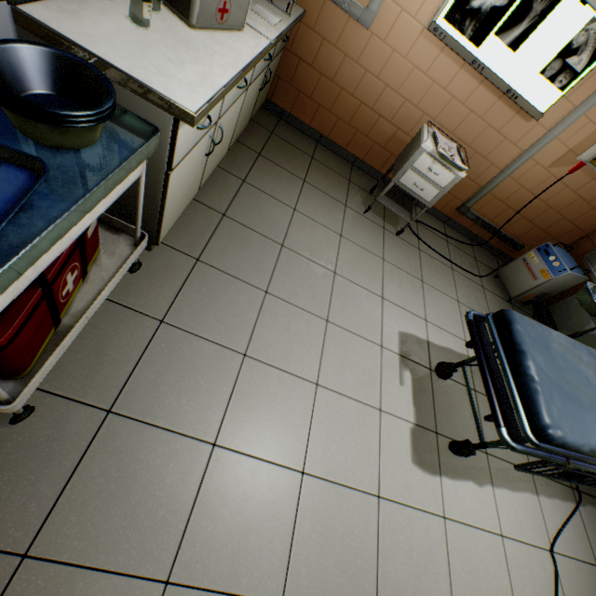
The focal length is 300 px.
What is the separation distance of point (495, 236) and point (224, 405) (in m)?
4.14

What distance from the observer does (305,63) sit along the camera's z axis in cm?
301

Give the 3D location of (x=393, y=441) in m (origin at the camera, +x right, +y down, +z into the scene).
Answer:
(0.62, 0.94, 1.94)

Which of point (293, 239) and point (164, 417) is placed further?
point (293, 239)

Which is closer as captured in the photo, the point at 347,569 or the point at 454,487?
the point at 347,569

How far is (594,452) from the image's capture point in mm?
1516

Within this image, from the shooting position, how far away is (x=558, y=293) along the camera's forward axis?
12.5ft

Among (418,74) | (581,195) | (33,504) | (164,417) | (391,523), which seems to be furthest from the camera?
(581,195)

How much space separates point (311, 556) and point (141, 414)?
105 centimetres

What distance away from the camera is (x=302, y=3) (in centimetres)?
268

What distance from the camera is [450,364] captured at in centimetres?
234

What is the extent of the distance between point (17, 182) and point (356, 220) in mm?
2699

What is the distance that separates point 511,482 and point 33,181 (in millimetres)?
3223

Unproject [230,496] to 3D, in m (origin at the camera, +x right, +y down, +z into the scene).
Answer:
(-0.31, 0.93, 1.39)

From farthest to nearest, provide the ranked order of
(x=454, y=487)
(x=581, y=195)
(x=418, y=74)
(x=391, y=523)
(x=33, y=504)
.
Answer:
(x=581, y=195) → (x=418, y=74) → (x=454, y=487) → (x=391, y=523) → (x=33, y=504)

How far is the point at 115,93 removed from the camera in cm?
94

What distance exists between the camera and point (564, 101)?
2850 millimetres

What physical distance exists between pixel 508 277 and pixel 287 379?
3.31 m

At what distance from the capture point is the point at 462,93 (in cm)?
296

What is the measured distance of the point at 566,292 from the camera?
371 centimetres

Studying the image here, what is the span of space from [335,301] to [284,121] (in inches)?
94.0

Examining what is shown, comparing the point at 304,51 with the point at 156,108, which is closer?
the point at 156,108

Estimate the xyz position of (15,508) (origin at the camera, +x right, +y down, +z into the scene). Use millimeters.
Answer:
(-1018, 760, 1073)
